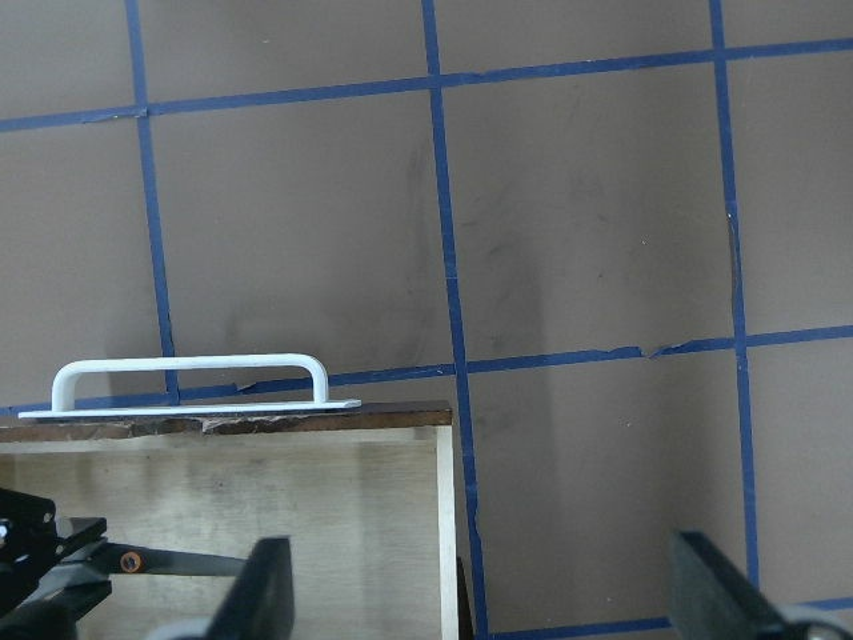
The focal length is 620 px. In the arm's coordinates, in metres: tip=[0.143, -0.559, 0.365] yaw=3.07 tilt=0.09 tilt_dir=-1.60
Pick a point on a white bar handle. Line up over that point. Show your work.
White bar handle: at (67, 376)
Where the gripper would land: (453, 423)
Offset right in the picture: about -0.233 m
Offset up in the picture: about 0.029 m
Picture right, in the arm's axes = (cos(yaw), sin(yaw)) = (cos(3.07), sin(3.07)) = (-0.997, 0.072)
Picture up, in the arm's axes = (-sin(yaw), cos(yaw)) = (-0.072, -0.997)
Move = offset right * picture right + offset up * picture up = -0.233 * (-0.997, 0.072) + 0.029 * (-0.072, -0.997) = (0.230, -0.046) m
New position = tip + move = (0.143, -0.559) + (0.230, -0.046) = (0.373, -0.605) m
Distance to move = sqrt(0.230^2 + (-0.046)^2) = 0.235 m
Lined up before moving (within 0.02 m)? 0.235 >= 0.02, so no
